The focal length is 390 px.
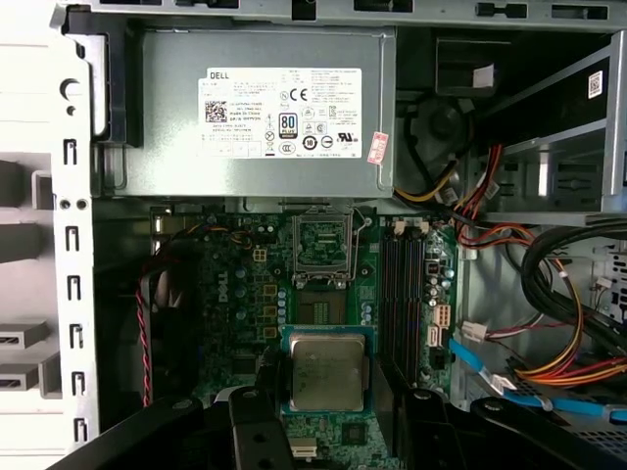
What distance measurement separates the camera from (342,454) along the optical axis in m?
0.346

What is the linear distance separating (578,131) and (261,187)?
182 millimetres

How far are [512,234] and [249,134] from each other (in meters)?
0.242

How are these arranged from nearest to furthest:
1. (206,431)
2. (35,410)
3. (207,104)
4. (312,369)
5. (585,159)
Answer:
(206,431), (312,369), (207,104), (585,159), (35,410)

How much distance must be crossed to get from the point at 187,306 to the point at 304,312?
0.102 meters

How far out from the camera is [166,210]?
312 millimetres

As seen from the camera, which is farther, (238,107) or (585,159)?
(585,159)

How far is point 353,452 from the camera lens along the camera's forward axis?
0.346m

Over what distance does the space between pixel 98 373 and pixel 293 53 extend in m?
0.174

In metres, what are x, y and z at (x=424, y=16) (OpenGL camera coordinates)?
(0.052, 0.103, -0.176)

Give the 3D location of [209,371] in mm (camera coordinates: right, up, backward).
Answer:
(-89, -113, -337)

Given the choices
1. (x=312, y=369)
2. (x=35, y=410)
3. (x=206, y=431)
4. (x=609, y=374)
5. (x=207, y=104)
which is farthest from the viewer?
(x=35, y=410)

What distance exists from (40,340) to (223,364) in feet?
0.533

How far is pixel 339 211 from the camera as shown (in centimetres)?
32.8

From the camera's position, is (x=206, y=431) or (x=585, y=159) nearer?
(x=206, y=431)

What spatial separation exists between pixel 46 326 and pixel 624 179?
430mm

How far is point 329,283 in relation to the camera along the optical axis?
1.096ft

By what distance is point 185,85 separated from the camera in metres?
0.182

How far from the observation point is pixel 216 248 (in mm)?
329

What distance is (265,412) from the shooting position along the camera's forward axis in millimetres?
96

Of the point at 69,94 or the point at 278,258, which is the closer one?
the point at 69,94

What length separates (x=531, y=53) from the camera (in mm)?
209

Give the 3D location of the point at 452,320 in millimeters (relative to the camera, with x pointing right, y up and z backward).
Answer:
(126, -70, -346)
